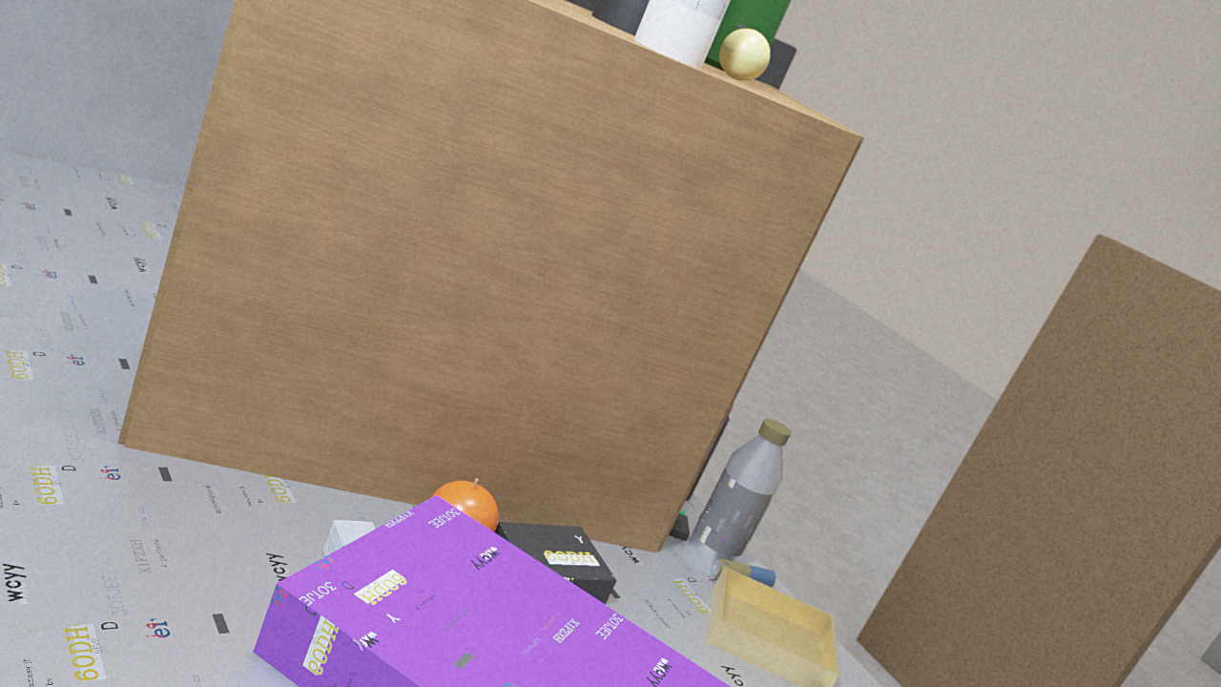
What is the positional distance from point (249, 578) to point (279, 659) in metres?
0.092

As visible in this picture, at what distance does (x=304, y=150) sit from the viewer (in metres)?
0.746

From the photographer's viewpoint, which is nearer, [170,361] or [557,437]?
[170,361]

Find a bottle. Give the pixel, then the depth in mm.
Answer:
(741, 495), 993 mm

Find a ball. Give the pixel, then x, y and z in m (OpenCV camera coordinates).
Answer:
[744, 54], at (0.115, -0.247, 0.859)

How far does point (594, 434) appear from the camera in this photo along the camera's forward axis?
0.918 meters

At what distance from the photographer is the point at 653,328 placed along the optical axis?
0.884 metres

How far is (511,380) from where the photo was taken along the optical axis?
0.872 metres

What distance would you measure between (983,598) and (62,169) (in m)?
2.003

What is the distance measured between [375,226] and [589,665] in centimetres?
36.7

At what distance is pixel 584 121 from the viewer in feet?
2.586

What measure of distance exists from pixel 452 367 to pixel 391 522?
15.1cm

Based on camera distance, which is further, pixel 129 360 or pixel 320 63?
pixel 129 360

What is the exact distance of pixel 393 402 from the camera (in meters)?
0.854

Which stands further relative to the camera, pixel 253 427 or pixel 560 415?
pixel 560 415

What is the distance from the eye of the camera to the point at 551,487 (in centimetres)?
93.1

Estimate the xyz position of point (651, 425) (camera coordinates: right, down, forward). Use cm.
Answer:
(3.8, 7.5, 92.8)

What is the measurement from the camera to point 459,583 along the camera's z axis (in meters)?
0.724

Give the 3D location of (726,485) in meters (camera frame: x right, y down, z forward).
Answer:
(0.116, 0.141, 1.003)
